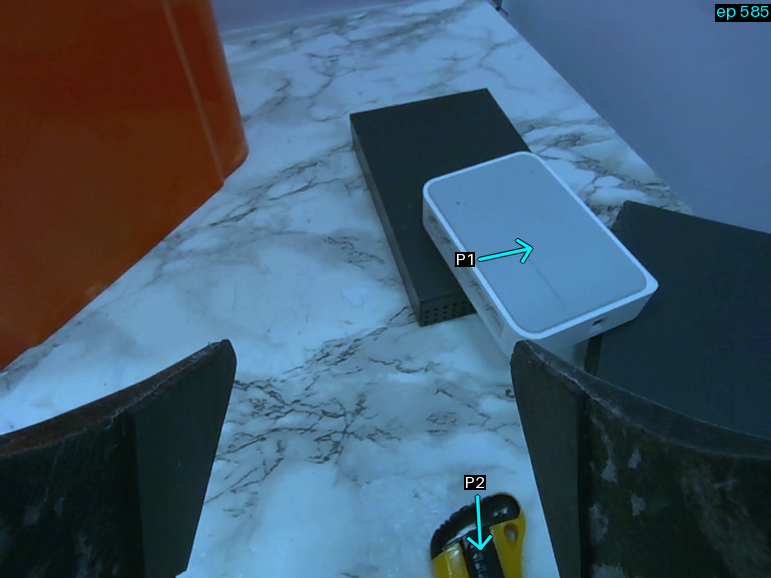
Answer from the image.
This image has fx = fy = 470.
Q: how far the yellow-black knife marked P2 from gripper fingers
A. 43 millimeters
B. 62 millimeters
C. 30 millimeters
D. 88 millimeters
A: D
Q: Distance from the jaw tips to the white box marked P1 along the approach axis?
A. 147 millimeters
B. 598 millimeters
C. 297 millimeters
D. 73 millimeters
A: D
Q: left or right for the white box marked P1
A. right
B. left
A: A
